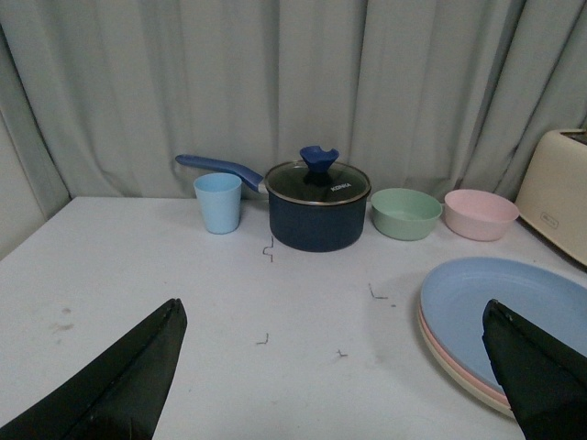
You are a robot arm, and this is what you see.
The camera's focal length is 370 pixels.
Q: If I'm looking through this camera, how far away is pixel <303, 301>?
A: 47.9 centimetres
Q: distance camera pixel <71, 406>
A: 6.3 centimetres
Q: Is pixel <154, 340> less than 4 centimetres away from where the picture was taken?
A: no
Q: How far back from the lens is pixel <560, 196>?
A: 57.1 centimetres
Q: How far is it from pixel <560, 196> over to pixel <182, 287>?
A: 59.2 centimetres
